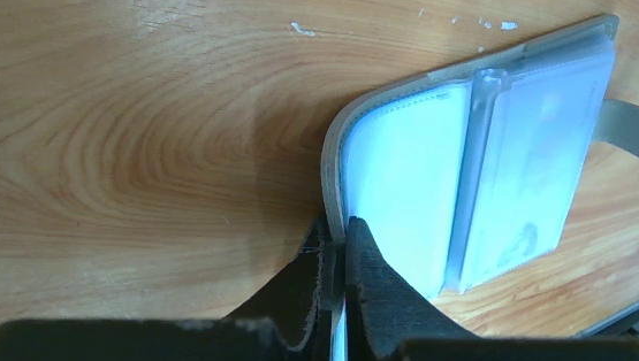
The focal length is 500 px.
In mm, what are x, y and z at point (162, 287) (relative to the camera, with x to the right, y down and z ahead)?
(-40, 28, 130)

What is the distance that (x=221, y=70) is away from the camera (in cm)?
11.0

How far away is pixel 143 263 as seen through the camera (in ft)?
0.403

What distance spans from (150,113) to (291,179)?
0.145 feet

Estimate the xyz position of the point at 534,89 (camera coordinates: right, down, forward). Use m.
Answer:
(0.072, -0.030, 0.161)

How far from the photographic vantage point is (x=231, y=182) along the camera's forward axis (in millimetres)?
126

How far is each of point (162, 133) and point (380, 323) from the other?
2.50 inches

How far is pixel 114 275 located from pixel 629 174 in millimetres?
287

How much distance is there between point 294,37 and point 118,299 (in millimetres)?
76

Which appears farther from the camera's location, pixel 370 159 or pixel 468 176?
pixel 468 176

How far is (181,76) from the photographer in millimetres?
105

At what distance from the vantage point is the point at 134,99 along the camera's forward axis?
102mm

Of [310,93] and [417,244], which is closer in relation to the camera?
[310,93]

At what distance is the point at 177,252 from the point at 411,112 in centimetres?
7.4

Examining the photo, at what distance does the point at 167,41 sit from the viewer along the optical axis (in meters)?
0.100

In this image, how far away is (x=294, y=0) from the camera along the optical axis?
11.1 cm

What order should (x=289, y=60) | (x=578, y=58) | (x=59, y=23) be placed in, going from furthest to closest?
(x=578, y=58) > (x=289, y=60) > (x=59, y=23)

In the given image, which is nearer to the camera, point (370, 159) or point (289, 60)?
point (289, 60)

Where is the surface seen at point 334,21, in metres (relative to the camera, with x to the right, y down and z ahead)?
(0.004, -0.039, 0.120)

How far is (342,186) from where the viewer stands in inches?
5.36

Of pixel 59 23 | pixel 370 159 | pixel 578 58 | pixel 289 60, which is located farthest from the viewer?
pixel 578 58

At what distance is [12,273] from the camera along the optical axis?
106 mm

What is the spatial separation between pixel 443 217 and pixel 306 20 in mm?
90
